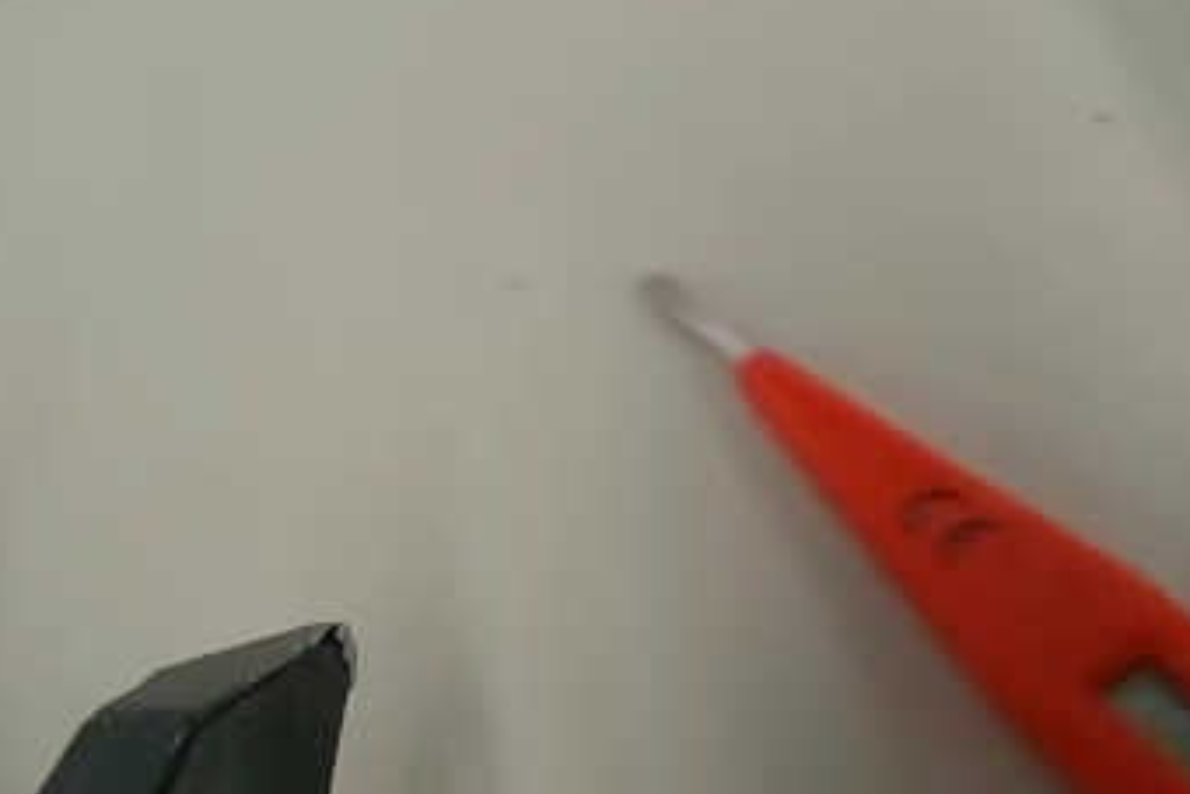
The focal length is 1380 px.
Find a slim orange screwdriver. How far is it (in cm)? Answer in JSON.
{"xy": [1153, 718], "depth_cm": 11.5}
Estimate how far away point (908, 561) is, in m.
0.13
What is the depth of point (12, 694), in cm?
14.4
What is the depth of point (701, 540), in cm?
13.8
